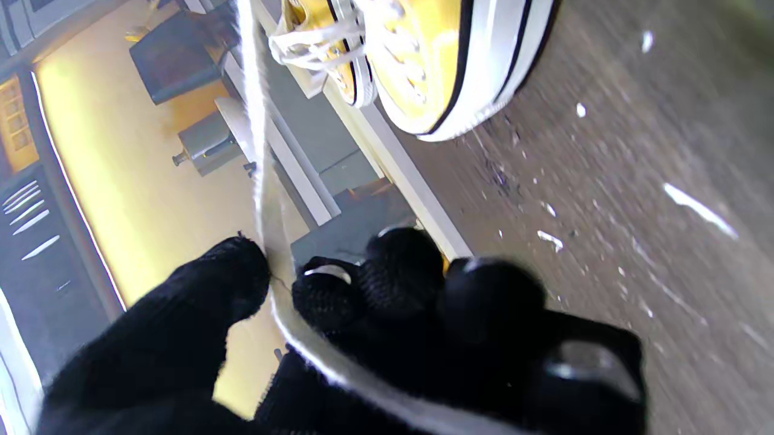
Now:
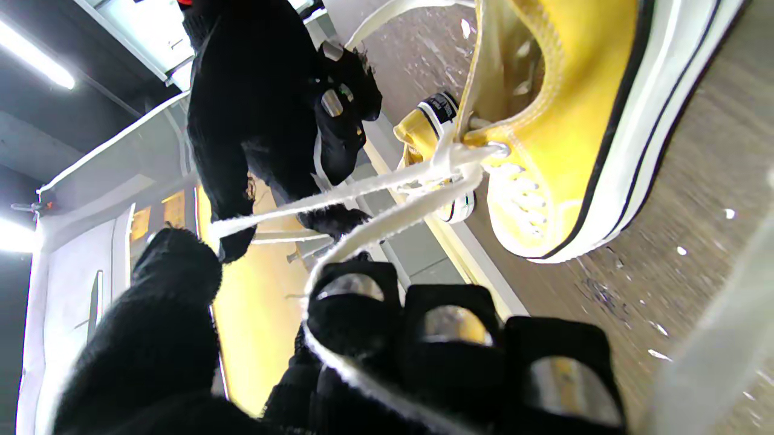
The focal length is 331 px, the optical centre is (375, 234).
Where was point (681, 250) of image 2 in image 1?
[580, 109]
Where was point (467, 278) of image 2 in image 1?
[380, 172]
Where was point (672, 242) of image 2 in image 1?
[571, 99]
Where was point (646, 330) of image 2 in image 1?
[537, 211]
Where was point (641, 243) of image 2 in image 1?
[539, 107]
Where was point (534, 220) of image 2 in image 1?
[413, 76]
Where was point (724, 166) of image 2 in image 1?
out of view
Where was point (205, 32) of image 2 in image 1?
out of view
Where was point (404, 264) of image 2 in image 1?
[313, 160]
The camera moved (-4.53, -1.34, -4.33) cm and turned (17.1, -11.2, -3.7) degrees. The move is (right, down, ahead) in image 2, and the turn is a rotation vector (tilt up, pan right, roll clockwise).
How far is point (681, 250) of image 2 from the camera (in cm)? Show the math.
Match in image 1: (580, 109)
Lens distortion: small
With the camera's turn undone = (580, 109) rotated by (-17.1, 11.2, 3.7) degrees = (671, 219)
Disparity in y = 219 - 250 = -31 px
Pixels from centre = 219 - 234 = -15 px
Depth = (focal length * move down - pixels from centre * move ahead) / disparity = (331 * (-1.34) - (-15) * (-4.33)) / (-31) = (-443.54 - 64.95) / (-31) = -508.49 / (-31) = 16.4 cm
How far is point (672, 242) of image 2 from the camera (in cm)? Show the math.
Match in image 1: (571, 99)
Lens distortion: small
With the camera's turn undone = (571, 99) rotated by (-17.1, 11.2, 3.7) degrees = (658, 209)
Disparity in y = 209 - 242 = -33 px
Pixels from centre = 209 - 234 = -25 px
Depth = (focal length * move down - pixels from centre * move ahead) / disparity = (331 * (-1.34) - (-25) * (-4.33)) / (-33) = (-443.54 - 108.25) / (-33) = -551.79 / (-33) = 16.7 cm
